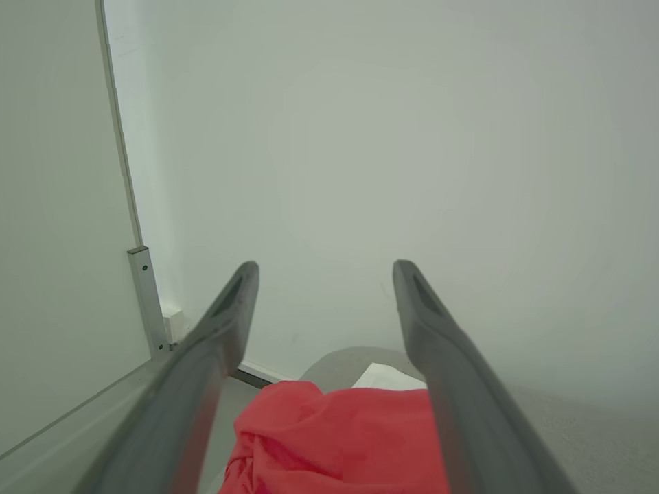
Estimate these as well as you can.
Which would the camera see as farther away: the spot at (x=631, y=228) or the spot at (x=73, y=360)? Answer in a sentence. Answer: Comparing how far the spot at (x=631, y=228) and the spot at (x=73, y=360) are from the camera, the farther is the spot at (x=73, y=360).
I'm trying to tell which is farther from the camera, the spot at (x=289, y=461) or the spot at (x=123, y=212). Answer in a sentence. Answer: When the spot at (x=289, y=461) and the spot at (x=123, y=212) are compared by camera distance, the farther is the spot at (x=123, y=212).
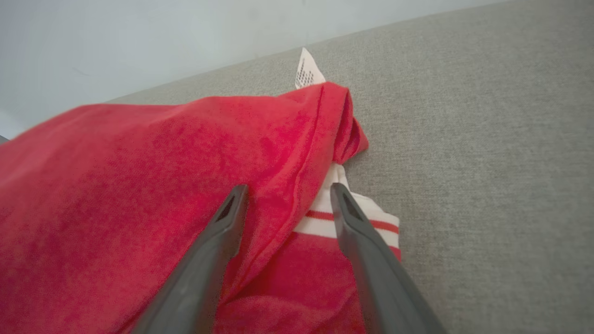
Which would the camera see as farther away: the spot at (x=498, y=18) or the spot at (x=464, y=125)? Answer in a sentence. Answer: Comparing how far the spot at (x=498, y=18) and the spot at (x=464, y=125) are from the camera, the farther is the spot at (x=498, y=18).
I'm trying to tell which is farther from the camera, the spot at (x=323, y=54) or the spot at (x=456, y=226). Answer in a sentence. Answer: When the spot at (x=323, y=54) and the spot at (x=456, y=226) are compared by camera distance, the farther is the spot at (x=323, y=54).
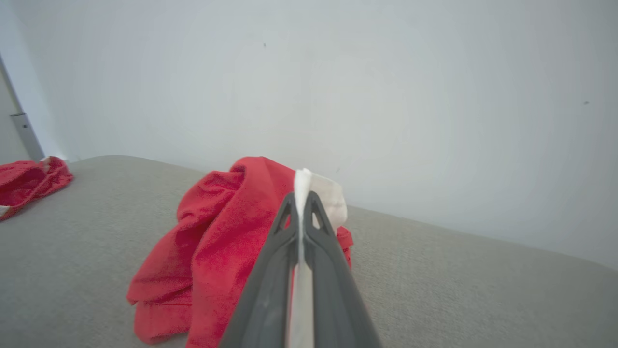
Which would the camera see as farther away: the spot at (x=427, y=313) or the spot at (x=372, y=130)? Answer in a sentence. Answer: Comparing how far the spot at (x=427, y=313) and the spot at (x=372, y=130) are from the camera, the farther is the spot at (x=372, y=130).
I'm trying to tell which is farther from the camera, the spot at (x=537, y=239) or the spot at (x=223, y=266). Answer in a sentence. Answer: When the spot at (x=537, y=239) and the spot at (x=223, y=266) are compared by camera distance, the farther is the spot at (x=537, y=239).
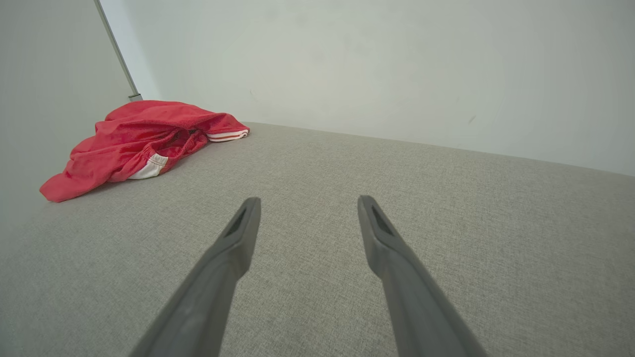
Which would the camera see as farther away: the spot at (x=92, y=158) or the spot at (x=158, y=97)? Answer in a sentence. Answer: Comparing how far the spot at (x=92, y=158) and the spot at (x=158, y=97) are from the camera, the farther is the spot at (x=158, y=97).
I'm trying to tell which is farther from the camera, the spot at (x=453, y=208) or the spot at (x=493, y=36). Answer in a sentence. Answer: When the spot at (x=453, y=208) and the spot at (x=493, y=36) are compared by camera distance, the farther is the spot at (x=493, y=36).
